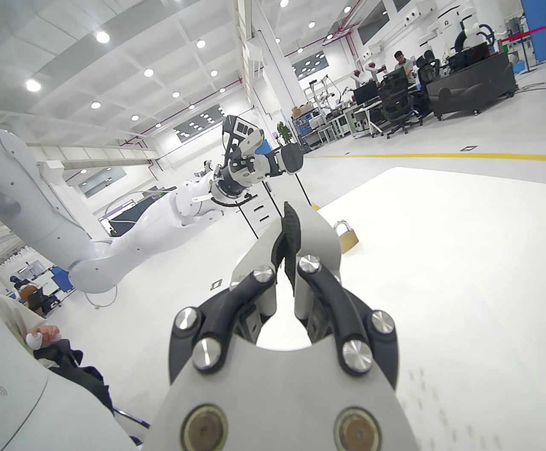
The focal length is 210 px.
Question: The lock at pixel (347,238) further away than the table at pixel (448,255)? Return a boolean.
Answer: true

Question: Is point (436,184) more in the foreground than point (112,94)? Return a boolean.
Answer: true

Question: Determine whether point (236,243) is positioned at a distance of less than 270 in from the camera. Return a boolean.
Answer: true

Question: How far off is point (479,185) from whoever took this picture? Report lengths in inches. A rough figure will do.
Answer: It's 15 in away.

Question: Estimate, in the real 3D scene, the distance from the table at pixel (448,255) to the lock at pixel (347,238). Report lengths in inches. A rough figure will do.
Answer: Around 6 in.

Question: closest to cam between point (406,209) and point (474,278)?
Answer: Point (474,278) is closer.

Question: How long would a straight line from point (456,75) to point (406,209) be? Report lengths in inches. A rough figure will do.
Answer: 143 in or so.

